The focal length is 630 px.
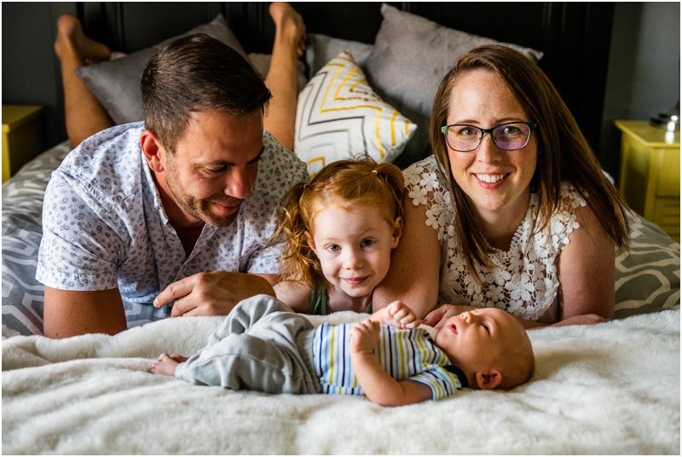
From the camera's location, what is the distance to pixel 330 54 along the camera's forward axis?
109 inches

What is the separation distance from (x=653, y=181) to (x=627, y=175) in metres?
0.28

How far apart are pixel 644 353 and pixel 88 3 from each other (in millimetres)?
2661

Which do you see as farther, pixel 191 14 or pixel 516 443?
pixel 191 14

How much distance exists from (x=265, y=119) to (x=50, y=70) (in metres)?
1.35

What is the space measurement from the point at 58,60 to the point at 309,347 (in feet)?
7.68

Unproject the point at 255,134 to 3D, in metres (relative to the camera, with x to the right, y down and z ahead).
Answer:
(-0.20, -0.22, 1.46)

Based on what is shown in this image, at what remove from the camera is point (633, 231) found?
2.14 metres

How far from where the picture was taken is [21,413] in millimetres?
979

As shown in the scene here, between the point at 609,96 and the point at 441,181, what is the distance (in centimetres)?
197

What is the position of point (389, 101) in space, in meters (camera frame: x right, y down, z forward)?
(0.20, -0.53, 2.62)

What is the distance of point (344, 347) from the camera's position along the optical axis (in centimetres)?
120

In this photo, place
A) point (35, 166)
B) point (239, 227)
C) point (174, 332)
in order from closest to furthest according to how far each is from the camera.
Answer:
1. point (174, 332)
2. point (239, 227)
3. point (35, 166)

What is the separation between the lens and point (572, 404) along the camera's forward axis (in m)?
1.09

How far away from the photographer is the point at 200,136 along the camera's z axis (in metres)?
1.43

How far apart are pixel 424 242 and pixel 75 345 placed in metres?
0.83

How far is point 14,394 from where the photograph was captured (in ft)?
3.41

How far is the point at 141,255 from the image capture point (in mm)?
1632

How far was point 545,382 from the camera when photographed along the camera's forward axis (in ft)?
3.89

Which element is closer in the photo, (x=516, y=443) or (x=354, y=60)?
(x=516, y=443)

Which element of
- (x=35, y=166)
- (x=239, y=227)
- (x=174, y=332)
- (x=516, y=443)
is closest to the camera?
(x=516, y=443)

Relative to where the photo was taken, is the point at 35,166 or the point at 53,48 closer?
the point at 35,166

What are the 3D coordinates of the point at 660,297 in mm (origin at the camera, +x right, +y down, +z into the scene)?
(898, 193, 1771)
